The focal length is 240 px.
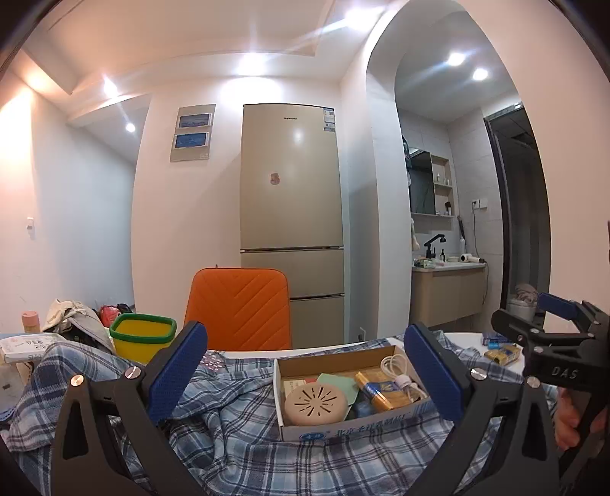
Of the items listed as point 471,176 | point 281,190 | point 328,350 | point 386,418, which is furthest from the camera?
point 471,176

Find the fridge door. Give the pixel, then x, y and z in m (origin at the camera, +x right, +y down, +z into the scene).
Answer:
(291, 176), at (-0.064, -0.396, 1.135)

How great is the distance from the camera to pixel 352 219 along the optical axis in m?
1.690

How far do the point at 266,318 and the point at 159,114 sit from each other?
190.4 centimetres

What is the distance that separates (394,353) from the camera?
0.415 metres

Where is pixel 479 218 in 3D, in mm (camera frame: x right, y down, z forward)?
(1607, -329, 1686)

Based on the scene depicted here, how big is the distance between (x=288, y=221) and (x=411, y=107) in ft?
5.963

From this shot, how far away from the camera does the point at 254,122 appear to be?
1089 mm

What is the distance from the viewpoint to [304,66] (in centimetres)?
146.7

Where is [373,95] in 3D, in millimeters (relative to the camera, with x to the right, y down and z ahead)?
(477, -1098, 1290)

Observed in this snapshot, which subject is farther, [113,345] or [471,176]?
[471,176]

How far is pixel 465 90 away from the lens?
1292mm

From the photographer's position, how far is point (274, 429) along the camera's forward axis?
24.9 cm

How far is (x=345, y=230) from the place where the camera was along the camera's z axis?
1748mm

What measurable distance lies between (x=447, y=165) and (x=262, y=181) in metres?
1.875

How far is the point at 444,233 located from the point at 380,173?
1081 millimetres

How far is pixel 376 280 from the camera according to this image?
1.368 m

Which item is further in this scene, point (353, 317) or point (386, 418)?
point (353, 317)
